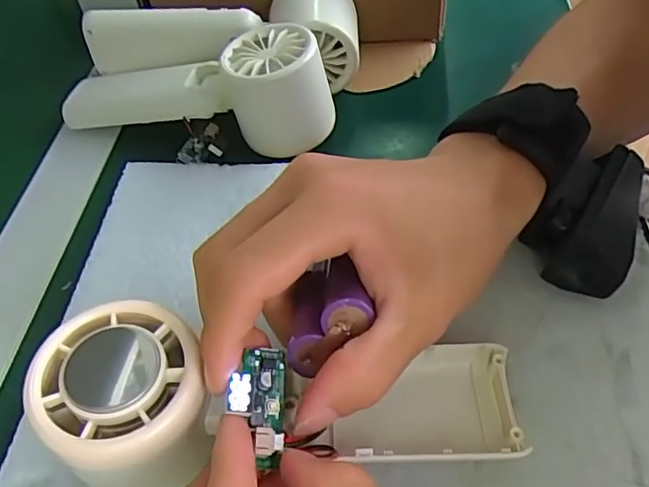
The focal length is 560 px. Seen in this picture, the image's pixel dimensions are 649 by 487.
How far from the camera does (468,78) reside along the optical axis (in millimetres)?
372

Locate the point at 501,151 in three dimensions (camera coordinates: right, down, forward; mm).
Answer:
(70, -36, 220)

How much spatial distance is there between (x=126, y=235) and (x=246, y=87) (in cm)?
9.8

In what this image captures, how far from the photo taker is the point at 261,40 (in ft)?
1.02

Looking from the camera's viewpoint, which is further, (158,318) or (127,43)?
(127,43)

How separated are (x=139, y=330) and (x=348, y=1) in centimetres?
25.8

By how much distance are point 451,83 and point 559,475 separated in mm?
251

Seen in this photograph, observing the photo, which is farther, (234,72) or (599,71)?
(234,72)

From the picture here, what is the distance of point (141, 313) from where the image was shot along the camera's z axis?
0.644ft

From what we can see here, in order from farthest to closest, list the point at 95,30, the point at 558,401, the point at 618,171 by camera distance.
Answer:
the point at 95,30 > the point at 618,171 > the point at 558,401

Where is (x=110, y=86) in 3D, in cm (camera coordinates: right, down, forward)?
(-13.4, -9.8, 35.2)

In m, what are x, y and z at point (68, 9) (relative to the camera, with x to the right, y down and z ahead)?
(-0.173, -0.159, 0.380)

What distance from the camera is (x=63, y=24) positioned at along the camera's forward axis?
0.39m

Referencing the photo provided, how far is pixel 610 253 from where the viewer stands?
22.7 centimetres

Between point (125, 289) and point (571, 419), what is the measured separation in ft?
0.66

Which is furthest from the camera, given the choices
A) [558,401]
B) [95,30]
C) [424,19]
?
[424,19]

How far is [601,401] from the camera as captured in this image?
21.7 cm

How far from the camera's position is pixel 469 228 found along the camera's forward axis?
194 millimetres

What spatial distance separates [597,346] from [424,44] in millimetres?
237

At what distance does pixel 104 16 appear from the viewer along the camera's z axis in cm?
33.5

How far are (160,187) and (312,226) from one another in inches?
6.49

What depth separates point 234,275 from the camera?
16.4cm

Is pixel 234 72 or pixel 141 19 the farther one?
pixel 141 19
